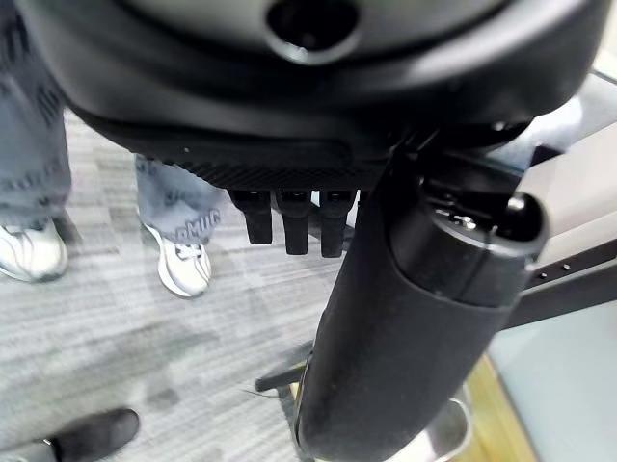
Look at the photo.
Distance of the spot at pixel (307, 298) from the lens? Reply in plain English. Roughly 77.7 cm from the viewpoint.
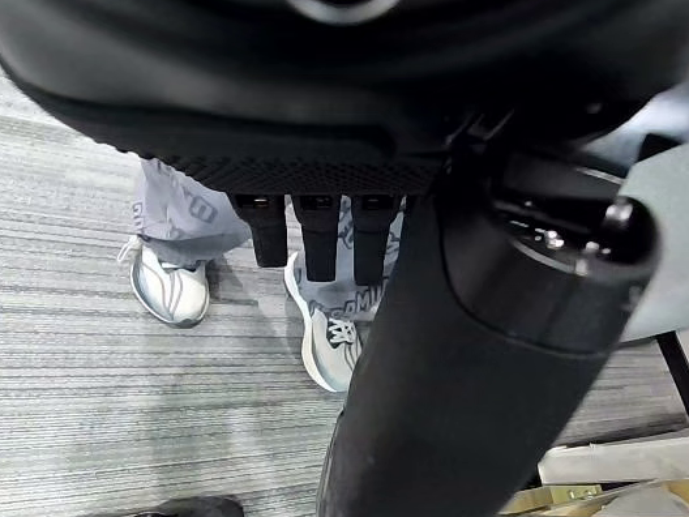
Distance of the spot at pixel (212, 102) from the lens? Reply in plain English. Roughly 5.4 cm from the viewpoint.
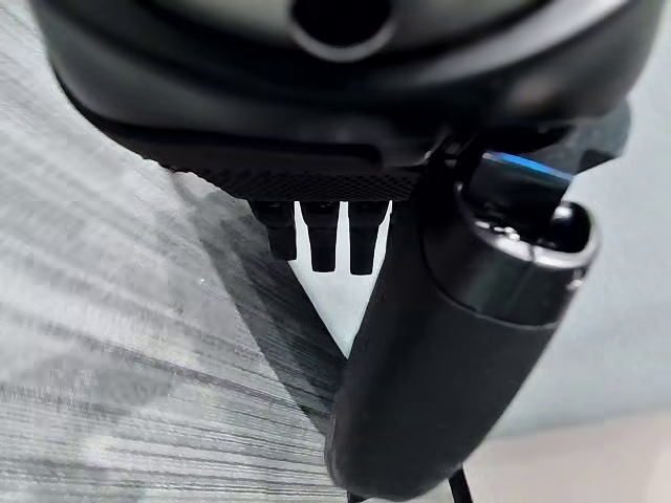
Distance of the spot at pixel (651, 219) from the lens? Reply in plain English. Roughly 25.3 cm from the viewpoint.
